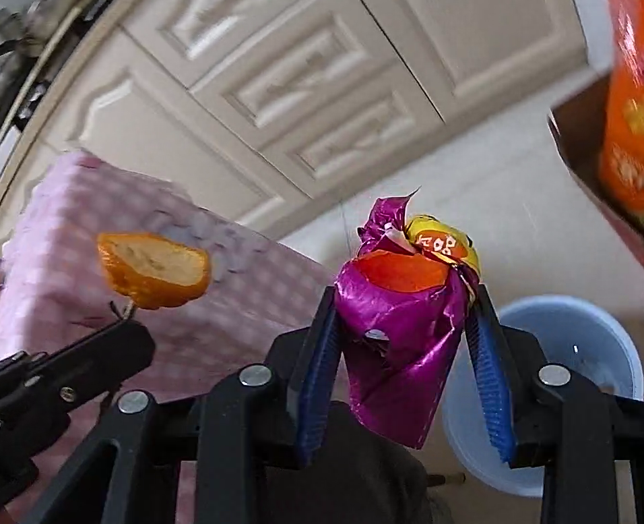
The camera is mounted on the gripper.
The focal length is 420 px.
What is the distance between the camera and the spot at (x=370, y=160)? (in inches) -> About 40.1 in.
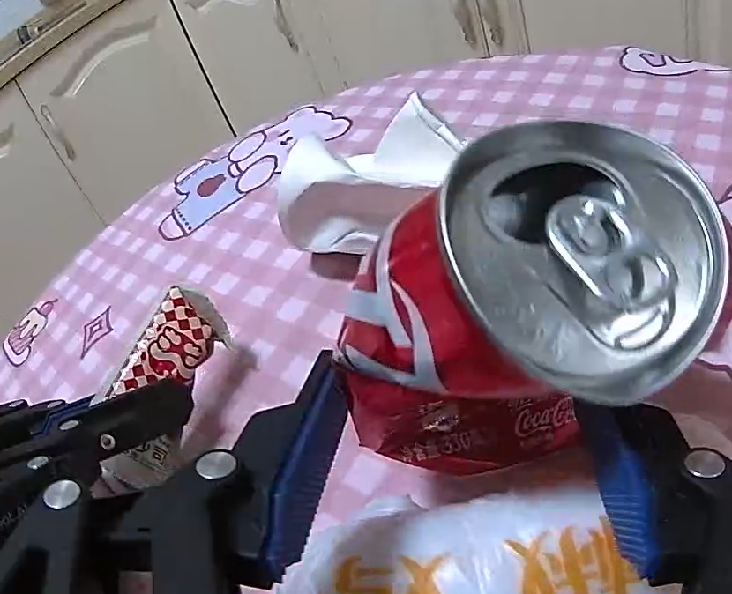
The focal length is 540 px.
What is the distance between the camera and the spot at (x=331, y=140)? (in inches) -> About 12.7 in.
